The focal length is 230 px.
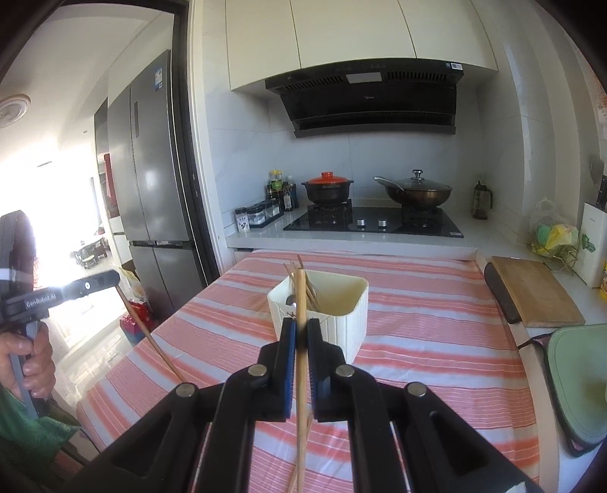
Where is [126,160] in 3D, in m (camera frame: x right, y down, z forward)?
(-1.064, -0.628, 1.037)

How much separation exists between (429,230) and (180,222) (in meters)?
1.121

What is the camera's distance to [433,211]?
0.861 meters

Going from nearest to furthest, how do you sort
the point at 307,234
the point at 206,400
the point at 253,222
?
the point at 206,400
the point at 307,234
the point at 253,222

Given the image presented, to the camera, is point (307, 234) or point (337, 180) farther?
point (337, 180)

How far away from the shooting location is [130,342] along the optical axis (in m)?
1.511

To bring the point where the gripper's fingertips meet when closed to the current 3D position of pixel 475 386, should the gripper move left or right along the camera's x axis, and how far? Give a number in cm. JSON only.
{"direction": "right", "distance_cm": 30.3}

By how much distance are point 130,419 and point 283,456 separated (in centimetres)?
29.5

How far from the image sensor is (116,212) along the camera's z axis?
1.862 m

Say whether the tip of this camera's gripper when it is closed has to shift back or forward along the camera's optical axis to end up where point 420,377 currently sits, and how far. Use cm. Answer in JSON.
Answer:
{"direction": "forward", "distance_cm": 20.1}

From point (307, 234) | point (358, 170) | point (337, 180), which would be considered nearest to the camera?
point (307, 234)

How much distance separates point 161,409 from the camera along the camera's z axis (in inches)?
1.99

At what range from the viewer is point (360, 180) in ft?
4.058

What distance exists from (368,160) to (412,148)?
0.261 m

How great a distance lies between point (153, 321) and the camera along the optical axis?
1.625m

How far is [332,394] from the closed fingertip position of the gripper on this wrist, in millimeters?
62

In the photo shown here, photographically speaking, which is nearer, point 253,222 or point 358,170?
point 253,222

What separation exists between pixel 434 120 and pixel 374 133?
349 mm

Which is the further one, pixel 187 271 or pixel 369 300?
pixel 187 271

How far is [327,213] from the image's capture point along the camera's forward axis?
3.487 ft

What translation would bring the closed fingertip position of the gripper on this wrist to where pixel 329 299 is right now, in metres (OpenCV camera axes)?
(0.060, 0.040, 0.345)

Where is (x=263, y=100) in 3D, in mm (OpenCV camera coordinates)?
(-222, -986, 1157)

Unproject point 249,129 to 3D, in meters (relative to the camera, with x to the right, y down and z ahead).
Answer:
(-0.273, -0.716, 1.094)

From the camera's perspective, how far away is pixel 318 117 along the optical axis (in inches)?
41.00

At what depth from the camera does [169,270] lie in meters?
1.235

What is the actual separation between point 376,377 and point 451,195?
115.0 cm

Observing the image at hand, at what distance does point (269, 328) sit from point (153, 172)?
1.035 meters
